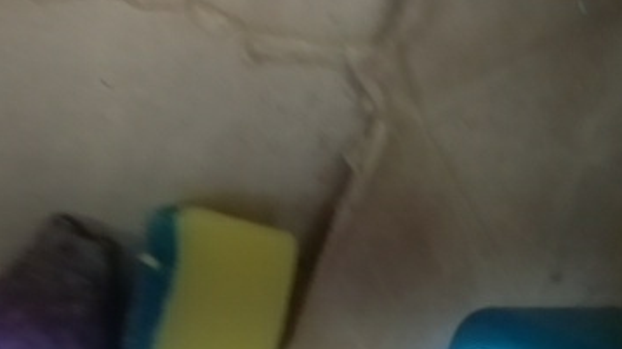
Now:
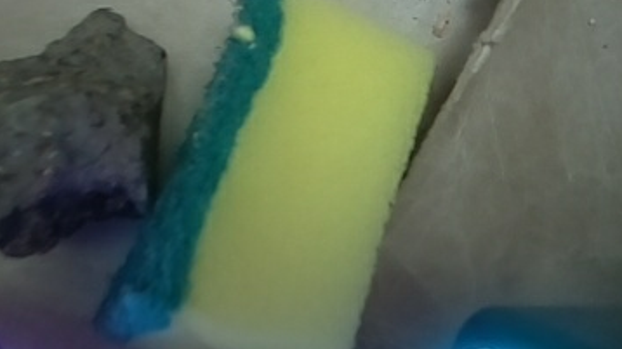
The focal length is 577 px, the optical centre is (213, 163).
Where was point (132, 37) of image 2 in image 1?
[82, 242]
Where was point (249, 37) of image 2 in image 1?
[154, 263]
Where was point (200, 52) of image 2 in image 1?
[138, 229]
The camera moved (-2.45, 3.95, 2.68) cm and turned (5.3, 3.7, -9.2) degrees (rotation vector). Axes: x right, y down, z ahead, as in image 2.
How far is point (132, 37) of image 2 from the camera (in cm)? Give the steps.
Same point in image 1: (82, 242)
Lens distortion: small
Without the rotation = (82, 242) rotated by (-5.3, -3.7, 9.2) degrees = (24, 273)
Shift in y = 273 - 37 = 236 px
Pixels from centre = 273 - 163 = 110 px
Depth = (focal length * move down - pixels from centre * move ahead) / shift = (577 * 3.95 - 110 * 2.68) / 236 = (2279.15 - 294.8) / 236 = 1984.35 / 236 = 8.4 cm
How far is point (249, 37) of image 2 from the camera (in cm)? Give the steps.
Same point in image 1: (154, 263)
Lens distortion: small
Without the rotation = (154, 263) rotated by (-5.3, -3.7, 9.2) degrees = (94, 306)
Shift in y = 306 - 37 = 269 px
Pixels from centre = 306 - 163 = 143 px
Depth = (focal length * move down - pixels from centre * move ahead) / shift = (577 * 3.95 - 143 * 2.68) / 269 = (2279.15 - 383.24) / 269 = 1895.91 / 269 = 7.0 cm
